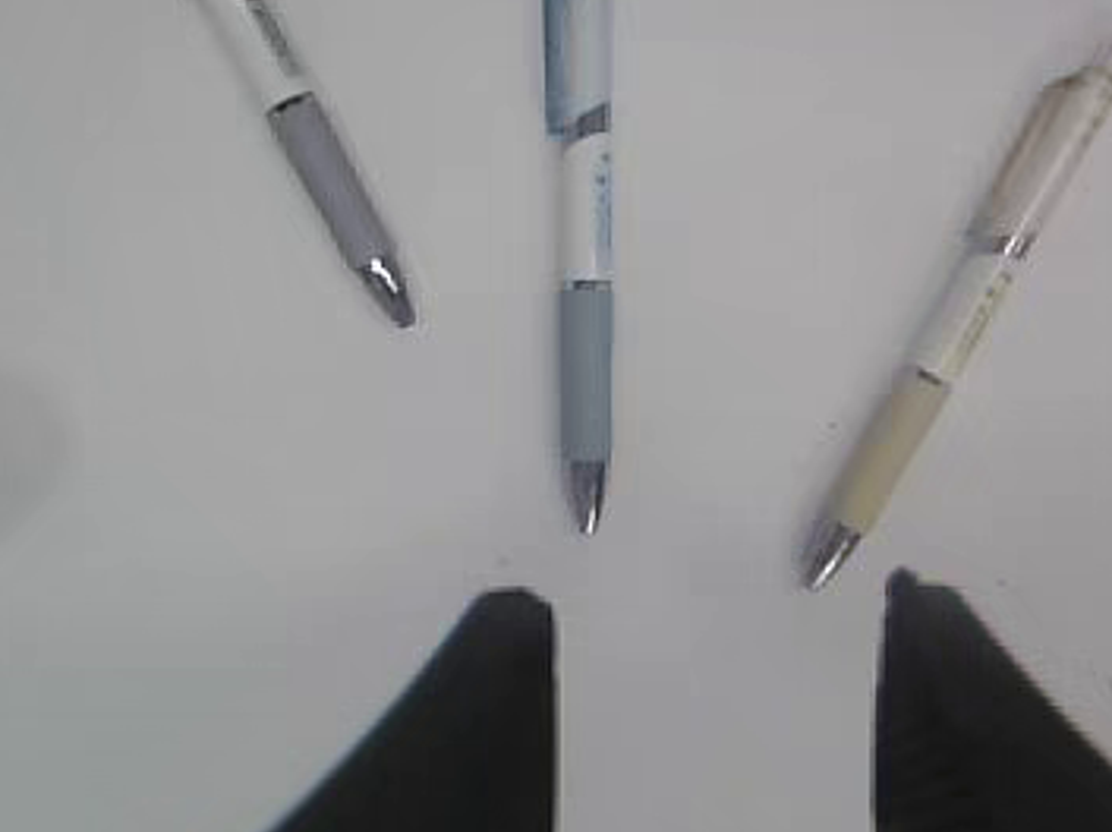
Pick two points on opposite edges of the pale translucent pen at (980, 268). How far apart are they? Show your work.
Actual size ≈ 14.4 cm
Opposite edges: (807, 578), (1107, 45)
Size in the image = sqrt((1107 - 807)^2 + (578 - 45)^2) = 612 px
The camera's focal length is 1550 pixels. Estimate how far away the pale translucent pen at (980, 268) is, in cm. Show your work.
Distance from the camera = focal length * actual size / size in the image = 1550 * 14.4 / 612 = 36.5 cm
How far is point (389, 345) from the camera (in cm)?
34.8
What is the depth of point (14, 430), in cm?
33.9
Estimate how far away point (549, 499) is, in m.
0.349
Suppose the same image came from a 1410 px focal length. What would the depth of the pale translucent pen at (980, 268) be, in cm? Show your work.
Distance from the camera = focal length * actual size / size in the image = 1410 * 14.4 / 612 = 33.2 cm
